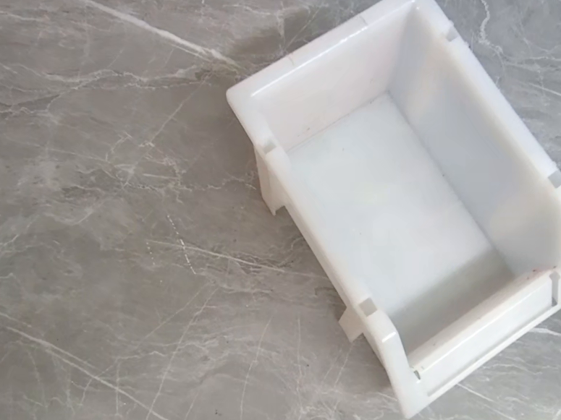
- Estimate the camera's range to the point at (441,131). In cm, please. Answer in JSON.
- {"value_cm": 30.1}
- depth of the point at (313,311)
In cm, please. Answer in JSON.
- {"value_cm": 29.7}
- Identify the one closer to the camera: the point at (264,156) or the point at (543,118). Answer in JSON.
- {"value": "point at (264,156)"}
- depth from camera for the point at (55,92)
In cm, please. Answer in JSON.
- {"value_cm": 35.5}
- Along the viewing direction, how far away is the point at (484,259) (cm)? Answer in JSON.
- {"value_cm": 30.1}
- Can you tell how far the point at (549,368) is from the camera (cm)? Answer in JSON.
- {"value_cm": 27.7}
